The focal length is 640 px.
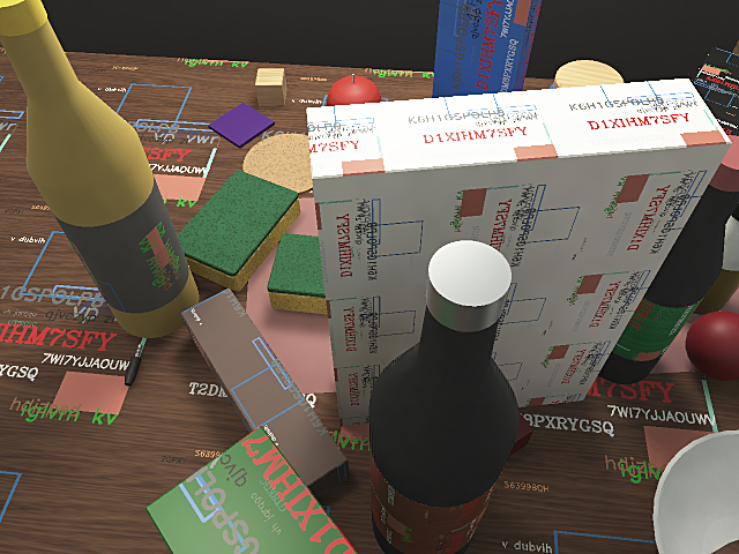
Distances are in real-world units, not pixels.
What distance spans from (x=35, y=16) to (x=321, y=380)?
0.332 metres

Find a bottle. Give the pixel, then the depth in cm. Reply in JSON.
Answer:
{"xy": [443, 411], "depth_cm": 27.9}

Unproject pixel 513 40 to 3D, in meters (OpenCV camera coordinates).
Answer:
(0.136, -0.223, 0.604)

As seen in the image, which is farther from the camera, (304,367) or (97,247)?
(304,367)

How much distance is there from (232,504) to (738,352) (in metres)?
0.405

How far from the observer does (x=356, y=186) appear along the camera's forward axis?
30.1 cm

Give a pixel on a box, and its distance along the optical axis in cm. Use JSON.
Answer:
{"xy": [265, 390], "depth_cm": 49.5}

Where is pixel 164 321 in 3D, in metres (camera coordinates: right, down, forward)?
(-0.178, 0.039, 0.555)

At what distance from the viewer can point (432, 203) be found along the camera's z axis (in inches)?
12.44

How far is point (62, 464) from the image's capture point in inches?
19.68

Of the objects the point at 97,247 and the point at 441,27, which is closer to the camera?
the point at 97,247

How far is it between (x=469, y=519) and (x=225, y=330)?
25.9 centimetres

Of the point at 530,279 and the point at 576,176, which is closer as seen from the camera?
the point at 576,176

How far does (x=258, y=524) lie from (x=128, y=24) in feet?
3.234

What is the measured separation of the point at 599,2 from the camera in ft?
3.074

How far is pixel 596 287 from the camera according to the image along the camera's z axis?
1.290 feet

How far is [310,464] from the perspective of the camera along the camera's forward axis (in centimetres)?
46.0

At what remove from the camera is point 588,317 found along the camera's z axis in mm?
421

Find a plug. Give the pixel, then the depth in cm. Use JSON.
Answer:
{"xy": [133, 367], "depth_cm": 54.1}

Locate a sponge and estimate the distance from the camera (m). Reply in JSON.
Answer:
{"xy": [238, 229], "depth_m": 0.604}

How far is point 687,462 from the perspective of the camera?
1.510 ft
